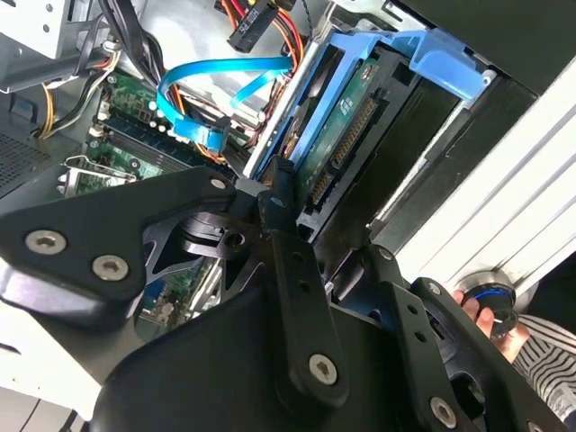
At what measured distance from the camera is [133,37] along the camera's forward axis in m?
0.221

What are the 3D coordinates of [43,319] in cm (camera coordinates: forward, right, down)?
(6.1, -4.2, 1.8)

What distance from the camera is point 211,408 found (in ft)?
0.183

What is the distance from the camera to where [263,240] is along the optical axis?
0.100 meters

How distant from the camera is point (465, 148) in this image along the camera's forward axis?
0.183 meters

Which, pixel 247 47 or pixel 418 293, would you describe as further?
pixel 247 47

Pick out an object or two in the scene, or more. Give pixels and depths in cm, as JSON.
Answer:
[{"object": "blue-framed disk", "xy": [359, 108], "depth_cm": 11.4}]

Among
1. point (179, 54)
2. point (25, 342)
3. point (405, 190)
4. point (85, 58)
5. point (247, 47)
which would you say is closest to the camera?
point (25, 342)

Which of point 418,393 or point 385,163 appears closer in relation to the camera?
point 418,393

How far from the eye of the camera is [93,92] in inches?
13.00

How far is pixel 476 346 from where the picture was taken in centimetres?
9.7

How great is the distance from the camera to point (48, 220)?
0.227 ft

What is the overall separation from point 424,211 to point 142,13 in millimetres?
277

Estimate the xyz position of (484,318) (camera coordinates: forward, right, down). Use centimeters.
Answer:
(40.7, 22.8, 11.9)

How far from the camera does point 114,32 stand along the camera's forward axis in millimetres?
237

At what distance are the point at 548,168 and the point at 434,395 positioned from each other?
1.295 ft

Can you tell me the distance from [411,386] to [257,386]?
31mm

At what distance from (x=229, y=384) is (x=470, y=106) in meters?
0.176
